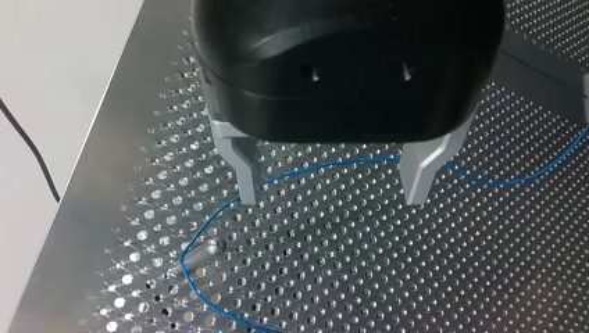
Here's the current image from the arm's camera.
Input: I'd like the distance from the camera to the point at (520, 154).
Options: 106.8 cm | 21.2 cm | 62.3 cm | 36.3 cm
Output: 62.3 cm
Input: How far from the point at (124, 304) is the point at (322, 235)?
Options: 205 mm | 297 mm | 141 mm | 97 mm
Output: 205 mm
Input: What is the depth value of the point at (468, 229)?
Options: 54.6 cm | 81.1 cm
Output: 54.6 cm
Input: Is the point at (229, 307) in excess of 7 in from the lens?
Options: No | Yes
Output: Yes
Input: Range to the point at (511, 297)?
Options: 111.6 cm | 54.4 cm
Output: 54.4 cm
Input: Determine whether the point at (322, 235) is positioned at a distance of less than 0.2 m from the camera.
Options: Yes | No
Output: No
